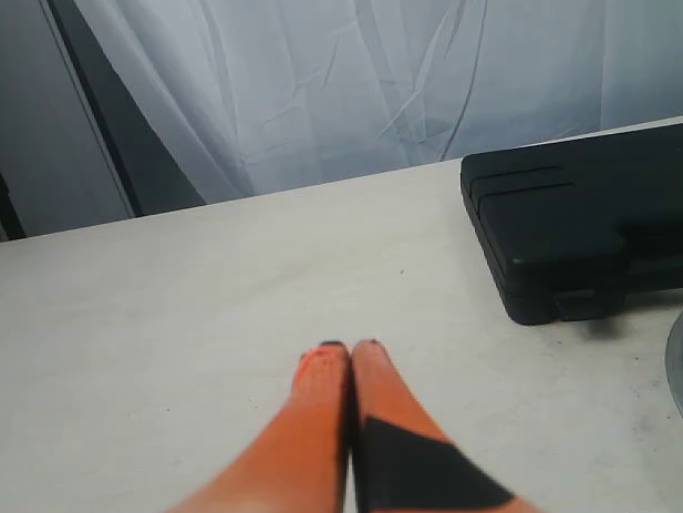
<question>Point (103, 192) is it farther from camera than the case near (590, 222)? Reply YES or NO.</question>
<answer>YES</answer>
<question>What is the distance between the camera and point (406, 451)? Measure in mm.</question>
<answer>approximately 76 mm</answer>
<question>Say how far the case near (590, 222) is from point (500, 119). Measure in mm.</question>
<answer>approximately 413 mm</answer>
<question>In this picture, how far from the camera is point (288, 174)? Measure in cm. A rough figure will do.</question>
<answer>approximately 81 cm</answer>
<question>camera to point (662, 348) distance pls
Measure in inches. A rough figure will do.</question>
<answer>approximately 15 in</answer>
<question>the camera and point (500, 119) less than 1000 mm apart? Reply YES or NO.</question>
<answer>YES</answer>
